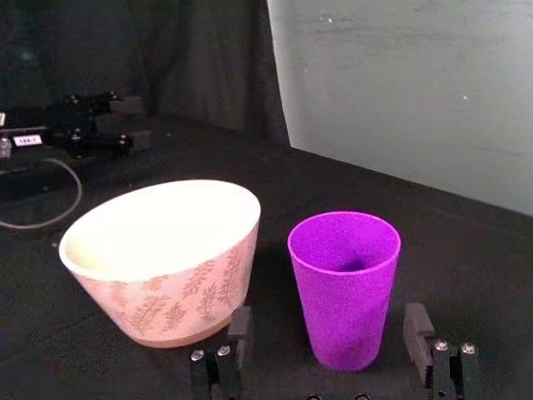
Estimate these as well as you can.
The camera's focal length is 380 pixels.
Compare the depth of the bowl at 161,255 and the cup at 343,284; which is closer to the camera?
cup

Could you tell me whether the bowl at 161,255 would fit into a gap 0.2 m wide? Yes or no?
yes

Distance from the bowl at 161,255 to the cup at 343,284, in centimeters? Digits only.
19.2

